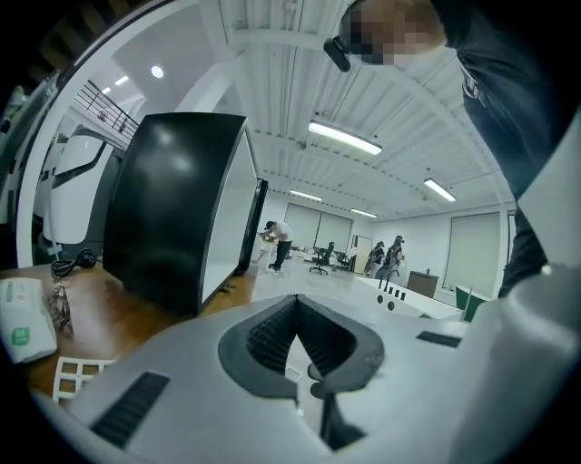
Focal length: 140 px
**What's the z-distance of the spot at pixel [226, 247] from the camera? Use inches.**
Somewhere near 15.5 in.

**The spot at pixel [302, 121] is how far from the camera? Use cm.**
Roughly 202.8 cm from the viewpoint.

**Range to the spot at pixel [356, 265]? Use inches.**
Maybe 221.4 in.

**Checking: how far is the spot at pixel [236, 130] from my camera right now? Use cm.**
Approximately 25.8 cm.

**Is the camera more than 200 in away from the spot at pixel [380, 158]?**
no

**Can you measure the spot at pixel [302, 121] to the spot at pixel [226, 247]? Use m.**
2.578 m or so.

